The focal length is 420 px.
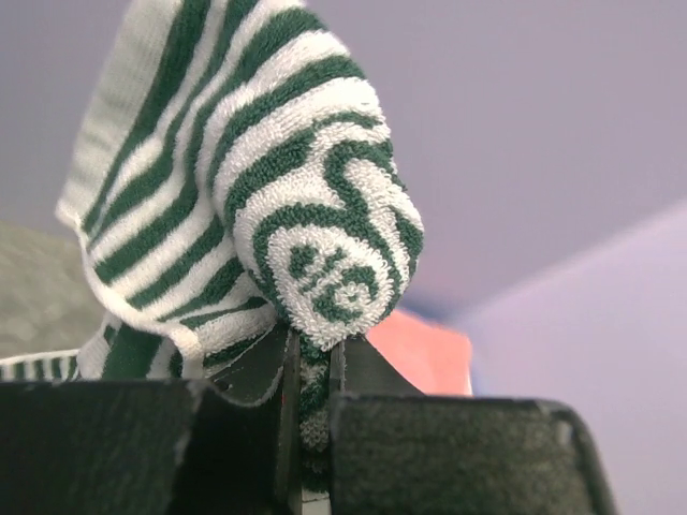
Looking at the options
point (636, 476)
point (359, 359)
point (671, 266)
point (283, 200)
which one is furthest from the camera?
point (671, 266)

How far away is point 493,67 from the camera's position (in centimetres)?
46.7

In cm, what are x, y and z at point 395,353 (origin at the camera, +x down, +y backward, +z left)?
(18.6, -84.0, -10.7)

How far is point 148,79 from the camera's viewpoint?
0.151 metres

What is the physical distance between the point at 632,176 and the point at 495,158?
247 mm

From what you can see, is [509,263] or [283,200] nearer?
[283,200]

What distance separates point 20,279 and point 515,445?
68.9cm

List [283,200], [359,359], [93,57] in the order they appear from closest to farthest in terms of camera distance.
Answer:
[359,359], [283,200], [93,57]

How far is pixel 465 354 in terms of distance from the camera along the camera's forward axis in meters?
0.936

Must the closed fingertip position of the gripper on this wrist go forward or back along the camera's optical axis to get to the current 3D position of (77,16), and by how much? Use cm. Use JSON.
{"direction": "forward", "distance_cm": 22.4}

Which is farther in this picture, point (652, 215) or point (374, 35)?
point (652, 215)

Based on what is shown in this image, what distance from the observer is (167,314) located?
14.8 centimetres

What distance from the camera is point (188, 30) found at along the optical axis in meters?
0.139

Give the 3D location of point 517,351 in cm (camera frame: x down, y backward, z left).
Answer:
(19.4, -88.8, -37.3)

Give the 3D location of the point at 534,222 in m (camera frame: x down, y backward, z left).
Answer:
(-0.065, -0.718, -0.330)

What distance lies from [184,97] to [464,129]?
0.453 metres

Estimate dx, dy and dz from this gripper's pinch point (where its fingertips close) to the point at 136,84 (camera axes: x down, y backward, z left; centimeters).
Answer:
(-8.3, -0.4, 7.0)

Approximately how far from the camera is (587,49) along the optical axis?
1.512 ft

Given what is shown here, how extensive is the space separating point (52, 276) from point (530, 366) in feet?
2.830

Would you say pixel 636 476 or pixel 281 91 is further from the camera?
pixel 636 476

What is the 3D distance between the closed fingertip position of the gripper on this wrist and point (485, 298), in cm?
86.6

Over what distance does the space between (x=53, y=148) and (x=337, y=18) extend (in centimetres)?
35.9

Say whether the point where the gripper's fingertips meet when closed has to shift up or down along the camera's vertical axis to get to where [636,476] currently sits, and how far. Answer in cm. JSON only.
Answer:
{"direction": "down", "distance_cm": 33.2}

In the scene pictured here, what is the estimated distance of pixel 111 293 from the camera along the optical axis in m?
0.152

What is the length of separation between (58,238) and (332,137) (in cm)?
65.2

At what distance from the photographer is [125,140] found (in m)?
0.162

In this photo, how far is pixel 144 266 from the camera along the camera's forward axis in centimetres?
15.2
